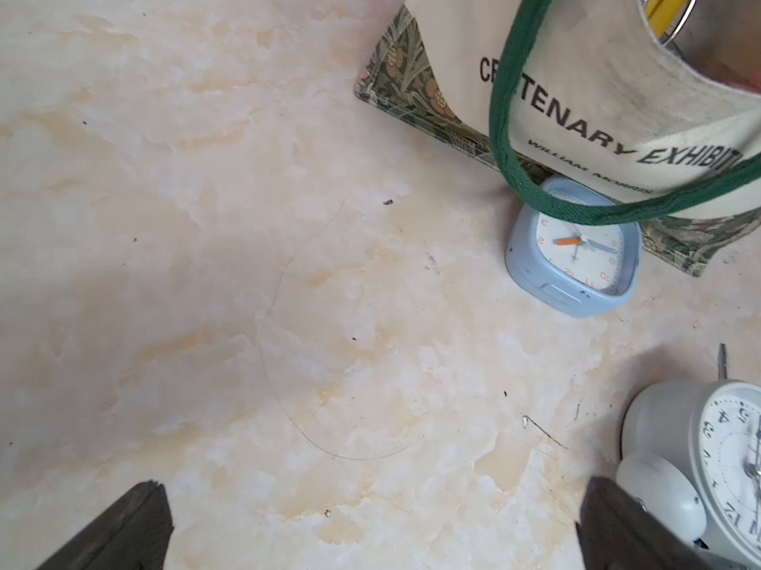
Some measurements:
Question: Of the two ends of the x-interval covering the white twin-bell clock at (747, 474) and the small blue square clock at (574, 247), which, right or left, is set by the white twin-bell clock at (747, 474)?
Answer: right

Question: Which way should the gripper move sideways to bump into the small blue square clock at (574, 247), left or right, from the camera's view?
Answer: right

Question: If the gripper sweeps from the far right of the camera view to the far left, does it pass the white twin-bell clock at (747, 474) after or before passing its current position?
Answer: before

